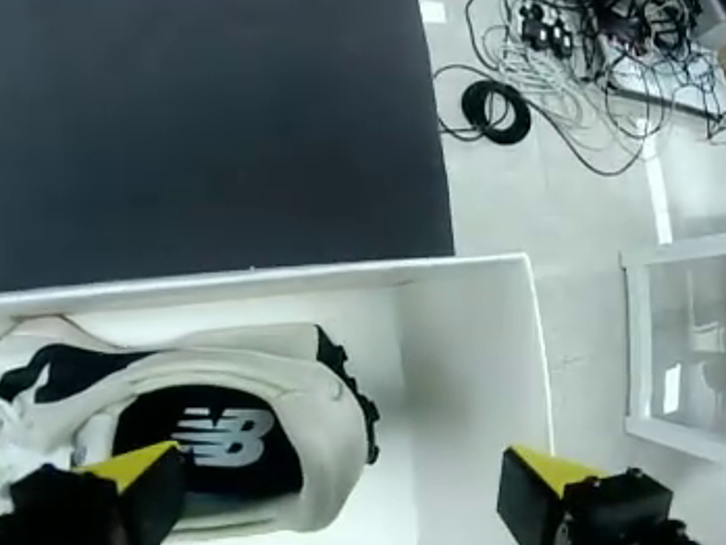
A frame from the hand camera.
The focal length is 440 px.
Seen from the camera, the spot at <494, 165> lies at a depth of 43.8 in.
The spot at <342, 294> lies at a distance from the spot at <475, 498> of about 5.1 in.
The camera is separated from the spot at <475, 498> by 6.3 in.
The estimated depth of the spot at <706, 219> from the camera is 49.4 in.
